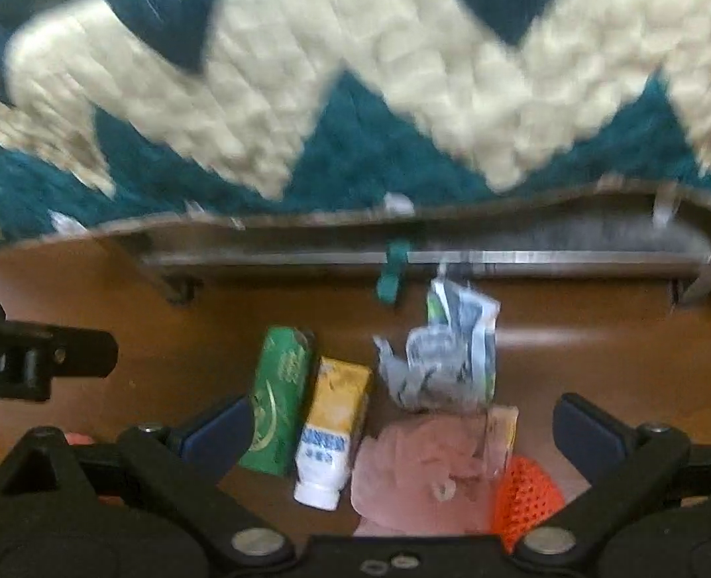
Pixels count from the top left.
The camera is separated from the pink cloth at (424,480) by 33.9 cm.
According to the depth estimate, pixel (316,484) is 39.0 cm from the camera.
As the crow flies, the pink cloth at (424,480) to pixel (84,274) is 52.0 cm.
